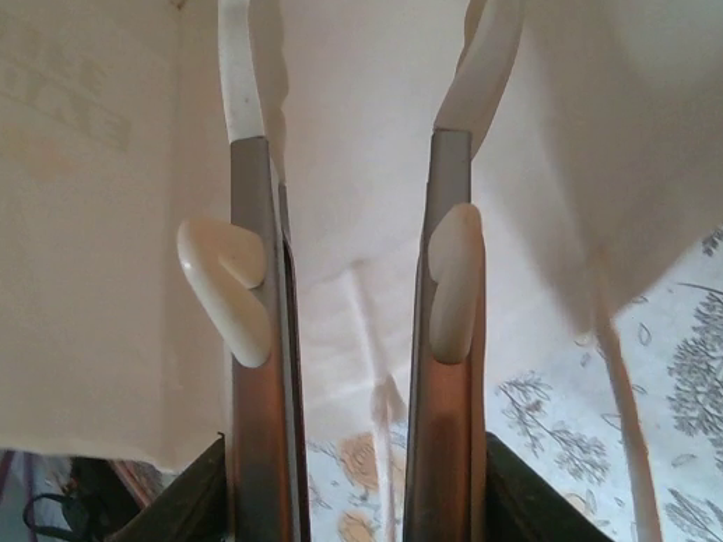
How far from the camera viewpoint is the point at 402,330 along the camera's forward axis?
23.7 cm

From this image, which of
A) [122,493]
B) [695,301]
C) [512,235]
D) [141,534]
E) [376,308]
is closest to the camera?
[141,534]

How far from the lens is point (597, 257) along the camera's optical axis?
18.9cm

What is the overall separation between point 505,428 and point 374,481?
73 millimetres

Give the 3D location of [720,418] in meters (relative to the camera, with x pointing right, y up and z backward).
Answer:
(0.112, -0.046, -0.171)

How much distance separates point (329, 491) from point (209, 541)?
209mm

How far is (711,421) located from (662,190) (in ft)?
0.244

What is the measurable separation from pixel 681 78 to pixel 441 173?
0.422 feet

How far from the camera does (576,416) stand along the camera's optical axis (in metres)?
0.196

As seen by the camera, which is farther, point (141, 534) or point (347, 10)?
point (347, 10)

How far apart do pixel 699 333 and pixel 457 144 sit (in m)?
0.129

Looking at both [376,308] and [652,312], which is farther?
[376,308]

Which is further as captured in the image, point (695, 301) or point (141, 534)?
point (695, 301)

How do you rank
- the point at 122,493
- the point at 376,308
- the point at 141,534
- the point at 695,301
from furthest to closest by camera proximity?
the point at 122,493
the point at 376,308
the point at 695,301
the point at 141,534

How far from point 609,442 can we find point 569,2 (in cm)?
15.3

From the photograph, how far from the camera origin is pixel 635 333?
18.4cm

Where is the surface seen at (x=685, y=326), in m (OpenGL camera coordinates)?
(0.103, -0.018, -0.175)

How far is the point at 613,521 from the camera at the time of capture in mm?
191

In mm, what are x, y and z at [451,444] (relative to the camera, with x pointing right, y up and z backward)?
(12, -24, -75)

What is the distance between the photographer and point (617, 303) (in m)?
0.187

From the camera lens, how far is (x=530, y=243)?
203 mm

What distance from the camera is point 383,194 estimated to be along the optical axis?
0.784 ft

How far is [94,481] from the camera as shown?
0.384 meters
